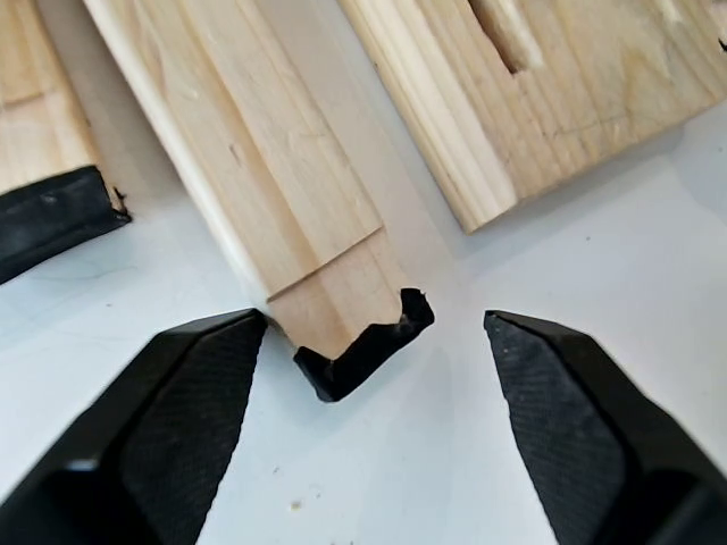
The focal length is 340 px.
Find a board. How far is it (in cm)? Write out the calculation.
Position in the image: (261, 161)
Endpoints: (190, 191), (322, 115)
Size in the image = √((322 − 190)² + (191 − 115)²) = 152 px
Real size ≈ 4.3 cm
Distance = focal length × real size ÷ size in the image = 340 × 4.3 ÷ 152 = 9.6 cm
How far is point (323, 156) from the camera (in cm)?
9.8
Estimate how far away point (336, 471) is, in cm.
10.6
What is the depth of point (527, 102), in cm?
11.7
